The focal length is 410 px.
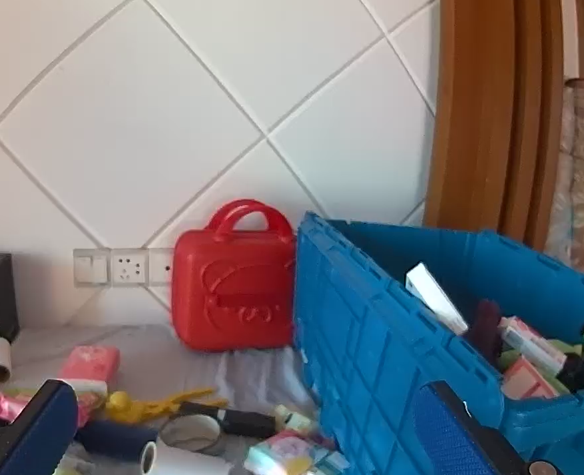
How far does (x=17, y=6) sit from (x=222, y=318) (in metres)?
0.79

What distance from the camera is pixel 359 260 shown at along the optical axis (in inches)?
18.65

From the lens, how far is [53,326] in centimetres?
79.1

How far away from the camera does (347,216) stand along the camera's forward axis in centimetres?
102.4

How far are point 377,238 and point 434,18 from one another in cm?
69.4

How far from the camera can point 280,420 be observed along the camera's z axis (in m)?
0.58

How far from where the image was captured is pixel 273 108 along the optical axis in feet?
2.91

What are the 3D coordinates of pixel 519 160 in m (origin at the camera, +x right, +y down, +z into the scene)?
(0.640, -0.219, 1.010)

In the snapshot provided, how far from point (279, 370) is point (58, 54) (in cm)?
78.1

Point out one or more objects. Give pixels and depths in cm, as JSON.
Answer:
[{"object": "blue crate", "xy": [389, 376], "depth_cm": 33.0}, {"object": "white roll", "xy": [184, 464], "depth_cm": 42.3}]

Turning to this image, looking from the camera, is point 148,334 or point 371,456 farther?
point 148,334

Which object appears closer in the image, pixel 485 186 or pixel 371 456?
pixel 371 456

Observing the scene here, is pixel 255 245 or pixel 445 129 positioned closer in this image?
pixel 255 245

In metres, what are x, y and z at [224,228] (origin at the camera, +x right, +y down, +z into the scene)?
(-0.126, -0.017, 0.764)

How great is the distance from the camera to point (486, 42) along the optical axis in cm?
91.6

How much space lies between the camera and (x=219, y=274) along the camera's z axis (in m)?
0.75

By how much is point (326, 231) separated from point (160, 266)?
0.43 metres

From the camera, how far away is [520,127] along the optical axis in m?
0.99
